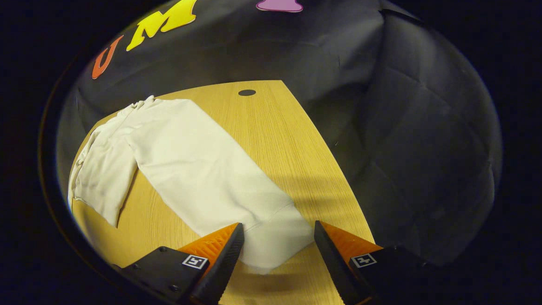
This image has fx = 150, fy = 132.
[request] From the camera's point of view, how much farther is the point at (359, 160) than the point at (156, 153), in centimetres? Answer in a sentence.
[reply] Relative to the point at (156, 153), the point at (359, 160) is further back by 35.7 cm.
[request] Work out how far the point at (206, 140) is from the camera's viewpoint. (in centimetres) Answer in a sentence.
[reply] In this image, the depth of the point at (206, 140) is roughly 25.3 cm.
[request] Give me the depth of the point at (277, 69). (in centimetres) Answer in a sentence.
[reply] In camera coordinates, the point at (277, 69) has a depth of 48.4 cm.
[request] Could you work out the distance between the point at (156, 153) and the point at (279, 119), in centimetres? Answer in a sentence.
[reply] The point at (156, 153) and the point at (279, 119) sit about 26.7 cm from each other.
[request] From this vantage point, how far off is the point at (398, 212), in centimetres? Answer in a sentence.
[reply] The point at (398, 212) is at a depth of 35.8 cm.
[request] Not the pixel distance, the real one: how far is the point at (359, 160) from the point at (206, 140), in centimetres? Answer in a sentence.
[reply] Measured in 3D, the distance from the point at (359, 160) to the point at (206, 140) is 60.8 cm.
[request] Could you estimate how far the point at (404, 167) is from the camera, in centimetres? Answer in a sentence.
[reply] The z-distance from the camera to the point at (404, 167) is 34.5 cm.
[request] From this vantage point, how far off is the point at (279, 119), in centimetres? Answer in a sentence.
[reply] From where the picture was taken, the point at (279, 119) is about 31.5 cm away.
